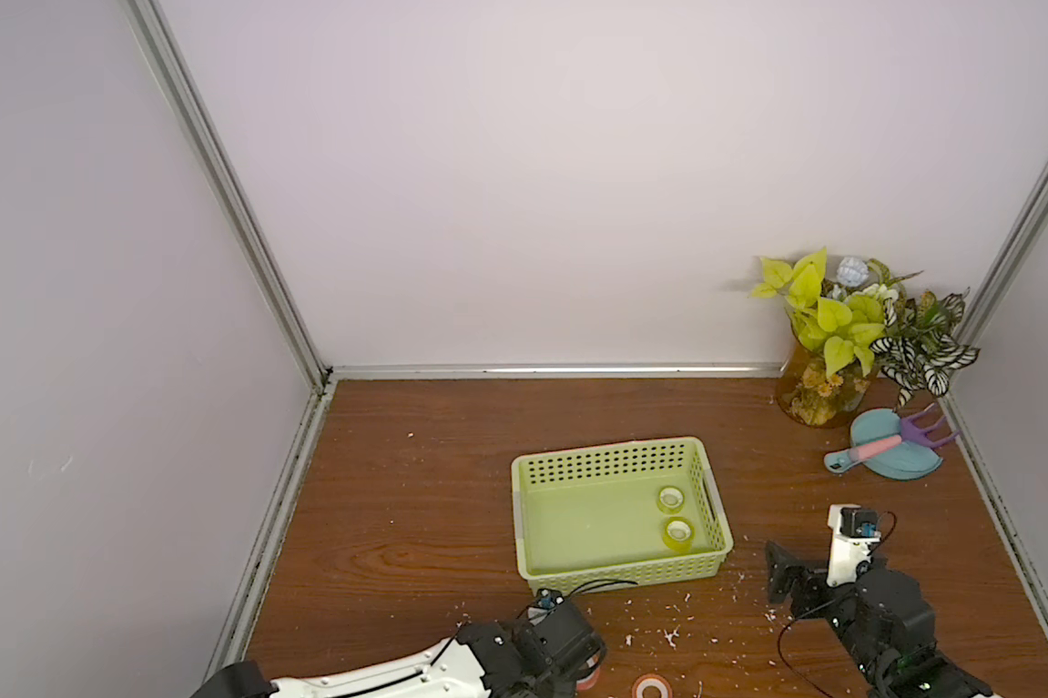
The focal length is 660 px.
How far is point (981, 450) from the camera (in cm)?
117.4
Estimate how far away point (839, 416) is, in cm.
113.9
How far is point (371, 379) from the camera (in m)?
1.25
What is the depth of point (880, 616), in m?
0.63
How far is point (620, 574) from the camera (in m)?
0.91
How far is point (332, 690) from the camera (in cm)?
49.0
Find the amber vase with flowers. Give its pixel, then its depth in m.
(816, 396), 1.104 m
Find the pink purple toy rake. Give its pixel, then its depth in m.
(910, 433), 1.133 m
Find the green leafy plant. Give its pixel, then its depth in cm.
(907, 342), 91.3 cm
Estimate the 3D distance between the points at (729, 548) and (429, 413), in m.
0.60
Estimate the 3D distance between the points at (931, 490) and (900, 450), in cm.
8.0
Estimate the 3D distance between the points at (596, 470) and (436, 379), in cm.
39.2
